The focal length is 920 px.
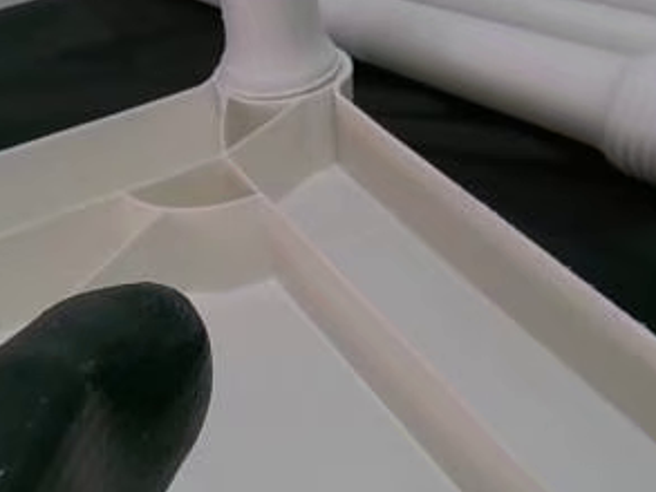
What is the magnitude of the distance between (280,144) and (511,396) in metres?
0.125

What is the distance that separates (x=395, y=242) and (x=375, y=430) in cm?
7.9

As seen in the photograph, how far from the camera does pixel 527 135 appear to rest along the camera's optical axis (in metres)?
0.382

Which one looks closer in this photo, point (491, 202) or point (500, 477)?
point (500, 477)

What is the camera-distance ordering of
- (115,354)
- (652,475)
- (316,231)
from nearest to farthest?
(115,354)
(652,475)
(316,231)

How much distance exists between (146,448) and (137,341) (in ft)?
0.034

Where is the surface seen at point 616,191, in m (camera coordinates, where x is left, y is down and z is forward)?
(-0.109, -0.021, 0.338)

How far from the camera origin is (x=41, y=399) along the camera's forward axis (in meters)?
0.071

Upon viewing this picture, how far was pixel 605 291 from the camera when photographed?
0.934ft

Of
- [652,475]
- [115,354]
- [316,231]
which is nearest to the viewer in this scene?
[115,354]

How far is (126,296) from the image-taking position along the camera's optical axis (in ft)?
0.315

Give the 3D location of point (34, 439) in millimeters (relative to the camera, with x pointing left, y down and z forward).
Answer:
(21, 14, 67)

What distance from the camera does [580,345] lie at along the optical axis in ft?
0.816

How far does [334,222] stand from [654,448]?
13.8cm

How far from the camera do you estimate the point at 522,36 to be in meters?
0.385

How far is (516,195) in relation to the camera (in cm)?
34.0

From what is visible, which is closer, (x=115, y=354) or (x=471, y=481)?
(x=115, y=354)

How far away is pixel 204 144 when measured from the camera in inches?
12.56

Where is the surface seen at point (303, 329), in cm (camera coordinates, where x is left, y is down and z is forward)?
(0.7, 2.6, 29.0)

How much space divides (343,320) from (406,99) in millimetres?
180

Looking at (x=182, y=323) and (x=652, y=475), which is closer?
(x=182, y=323)

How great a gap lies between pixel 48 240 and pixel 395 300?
0.369ft

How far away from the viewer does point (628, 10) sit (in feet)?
1.301
